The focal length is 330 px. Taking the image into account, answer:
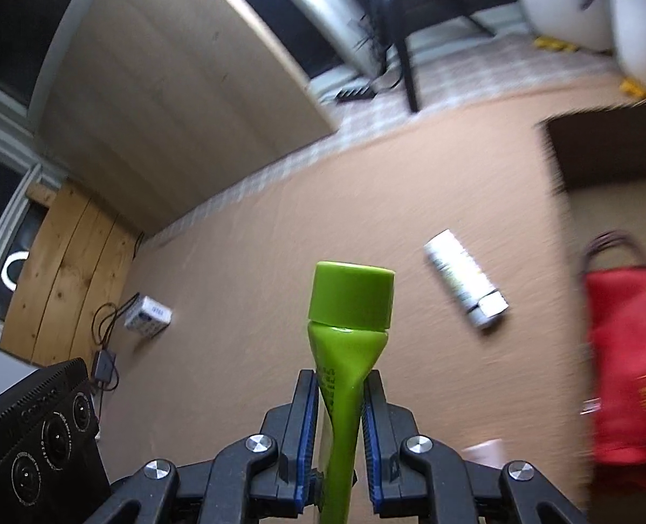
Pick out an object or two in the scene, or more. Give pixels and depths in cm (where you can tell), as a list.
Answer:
- small silver-white tube (466, 279): 22.0 cm
- green tube (345, 352): 10.2 cm
- open cardboard box (633, 158)
- table (283, 223): 40.4 cm

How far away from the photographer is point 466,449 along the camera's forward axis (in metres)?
0.173

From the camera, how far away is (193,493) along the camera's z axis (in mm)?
60

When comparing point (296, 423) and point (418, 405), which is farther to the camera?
point (418, 405)

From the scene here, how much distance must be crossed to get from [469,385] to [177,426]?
0.362 m

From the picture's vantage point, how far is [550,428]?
0.484ft

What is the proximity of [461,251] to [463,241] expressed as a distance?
1.6cm

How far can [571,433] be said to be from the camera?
13.7 centimetres

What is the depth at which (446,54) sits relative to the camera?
0.383 metres

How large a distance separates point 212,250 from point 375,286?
430mm

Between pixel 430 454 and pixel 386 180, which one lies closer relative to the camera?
pixel 430 454

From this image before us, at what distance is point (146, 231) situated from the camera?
0.732 metres

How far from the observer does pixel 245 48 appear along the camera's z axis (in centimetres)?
35.4

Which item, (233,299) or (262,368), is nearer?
(262,368)

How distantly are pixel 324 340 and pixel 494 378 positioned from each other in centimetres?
14.5

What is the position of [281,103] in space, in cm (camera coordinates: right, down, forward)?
(-5.7, -21.6, 41.3)

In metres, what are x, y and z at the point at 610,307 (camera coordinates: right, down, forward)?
(0.156, 0.020, 0.130)

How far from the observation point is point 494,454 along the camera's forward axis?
14.9cm
